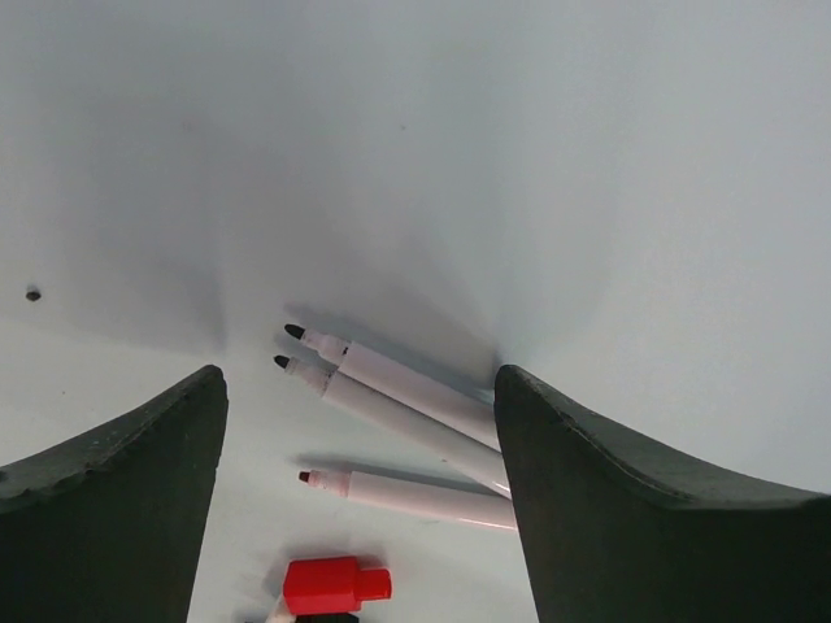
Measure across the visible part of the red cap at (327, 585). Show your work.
True span: about 3.5 cm
Edge pixels: (282, 589), (389, 581)
Span in pixels = sqrt((389 - 282)^2 + (589 - 581)^2) = 107 px
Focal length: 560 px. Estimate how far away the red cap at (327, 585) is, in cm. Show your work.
Distance from the camera = focal length * true span / span in pixels = 560 * 3.5 / 107 = 18.3 cm
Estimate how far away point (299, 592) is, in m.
0.179
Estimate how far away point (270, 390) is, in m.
0.163
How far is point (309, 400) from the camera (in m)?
0.163
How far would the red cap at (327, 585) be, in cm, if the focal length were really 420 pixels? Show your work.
Distance from the camera = focal length * true span / span in pixels = 420 * 3.5 / 107 = 13.7 cm
